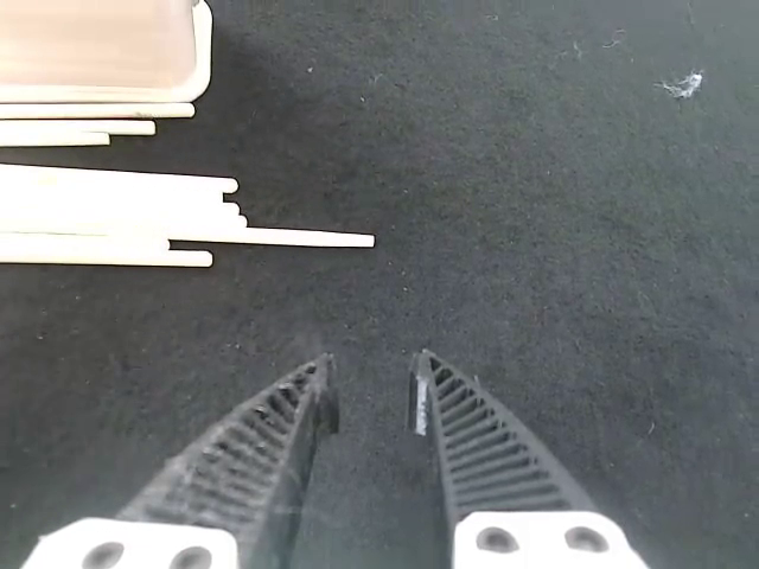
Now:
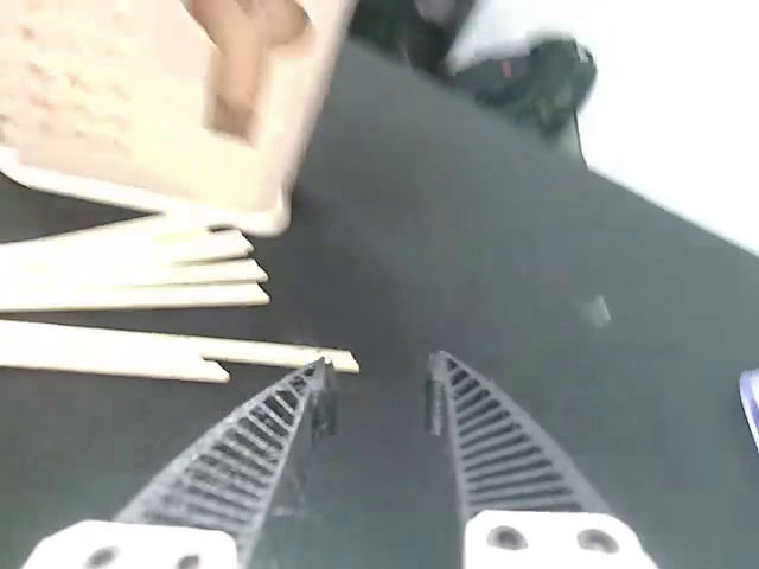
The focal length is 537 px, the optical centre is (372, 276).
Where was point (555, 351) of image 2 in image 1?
[666, 165]
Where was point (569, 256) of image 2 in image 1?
[662, 36]
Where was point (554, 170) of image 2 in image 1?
out of view
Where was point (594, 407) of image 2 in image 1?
[731, 225]
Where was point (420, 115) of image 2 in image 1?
out of view
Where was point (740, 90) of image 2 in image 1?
out of view
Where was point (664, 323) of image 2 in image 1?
out of view
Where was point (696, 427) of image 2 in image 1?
out of view
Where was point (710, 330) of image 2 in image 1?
out of view
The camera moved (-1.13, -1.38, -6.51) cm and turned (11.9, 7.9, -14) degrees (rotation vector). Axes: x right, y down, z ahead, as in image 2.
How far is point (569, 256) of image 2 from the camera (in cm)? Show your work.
In image 1: (662, 36)
Lens distortion: small
Corrected for the turn = (662, 36) rotated by (-11.9, -7.9, 14) degrees = (591, 228)
Parallax in y = 228 − 256 = -28 px
Pixels from centre = 228 − 276 = -48 px
Depth = (focal length × move down − pixels from centre × move ahead) / parallax = (537 × (-1.38) − (-48) × (-6.51)) / (-28) = (-741.06 − 312.48) / (-28) = -1053.54 / (-28) = 37.6 cm
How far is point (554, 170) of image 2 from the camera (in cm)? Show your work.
In image 1: out of view, so can't triangulate
Depth ≈ 42.5 cm
